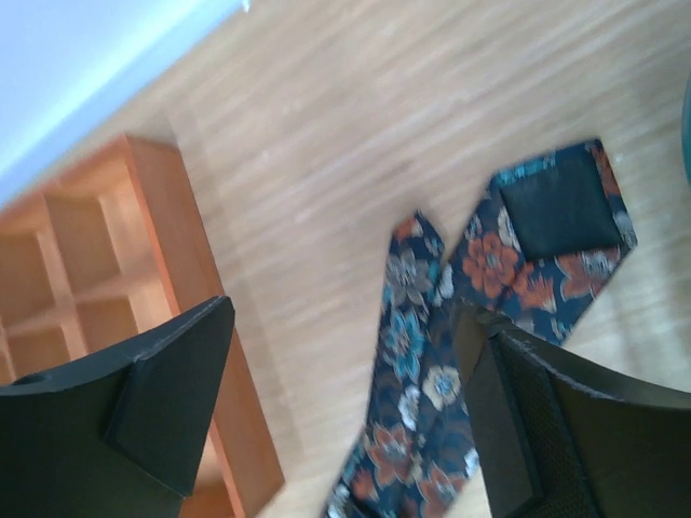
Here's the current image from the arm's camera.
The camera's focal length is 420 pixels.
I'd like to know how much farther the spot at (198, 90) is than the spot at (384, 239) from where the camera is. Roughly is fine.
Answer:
4 centimeters
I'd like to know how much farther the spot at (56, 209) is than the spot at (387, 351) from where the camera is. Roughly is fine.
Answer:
5 centimeters
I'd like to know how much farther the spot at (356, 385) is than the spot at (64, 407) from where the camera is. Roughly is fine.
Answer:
21 centimeters
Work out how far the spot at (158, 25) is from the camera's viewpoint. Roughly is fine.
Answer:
31 centimeters
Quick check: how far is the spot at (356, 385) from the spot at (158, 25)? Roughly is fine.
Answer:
29 centimeters
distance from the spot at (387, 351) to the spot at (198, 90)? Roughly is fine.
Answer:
23 centimeters
